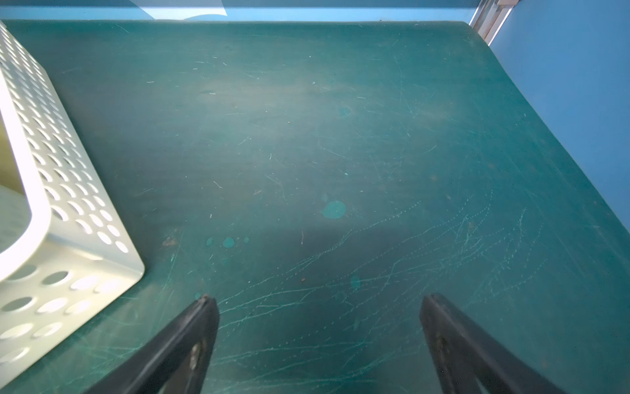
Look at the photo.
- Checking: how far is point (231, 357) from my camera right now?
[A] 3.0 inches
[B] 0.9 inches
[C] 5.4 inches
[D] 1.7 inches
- C
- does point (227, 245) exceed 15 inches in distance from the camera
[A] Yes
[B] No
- B
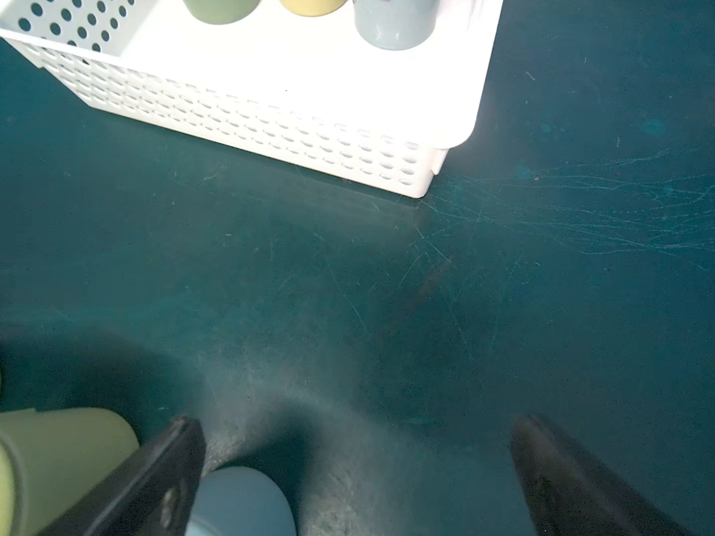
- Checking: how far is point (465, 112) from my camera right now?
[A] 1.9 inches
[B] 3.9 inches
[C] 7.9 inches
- C
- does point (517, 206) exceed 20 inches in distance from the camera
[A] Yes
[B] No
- B
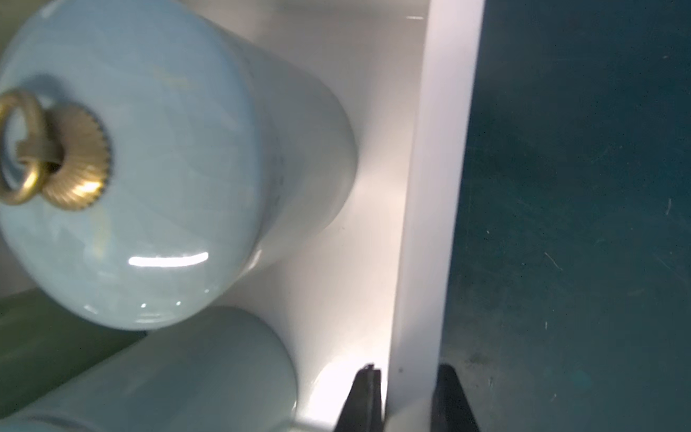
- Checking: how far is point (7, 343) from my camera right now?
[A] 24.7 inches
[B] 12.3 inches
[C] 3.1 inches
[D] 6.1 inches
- D
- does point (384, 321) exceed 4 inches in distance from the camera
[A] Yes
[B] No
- A
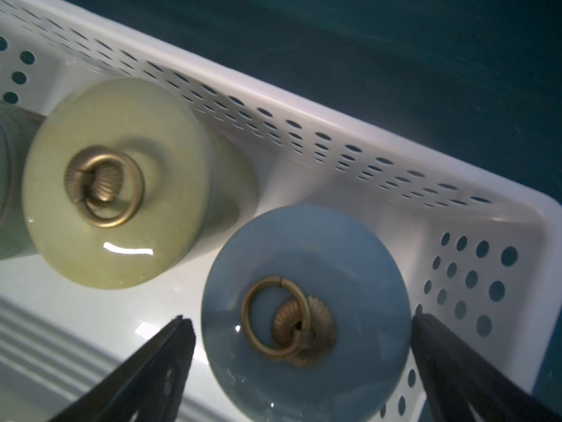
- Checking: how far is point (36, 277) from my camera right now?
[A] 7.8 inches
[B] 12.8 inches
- A
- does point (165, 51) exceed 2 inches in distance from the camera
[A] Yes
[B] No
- A
